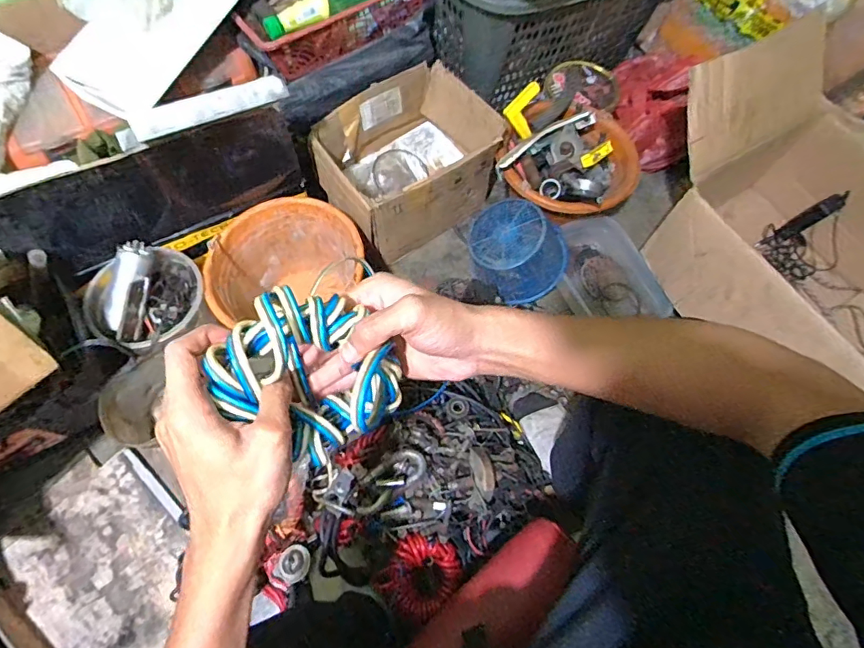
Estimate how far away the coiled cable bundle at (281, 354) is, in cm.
31.7
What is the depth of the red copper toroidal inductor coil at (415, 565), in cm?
66.0
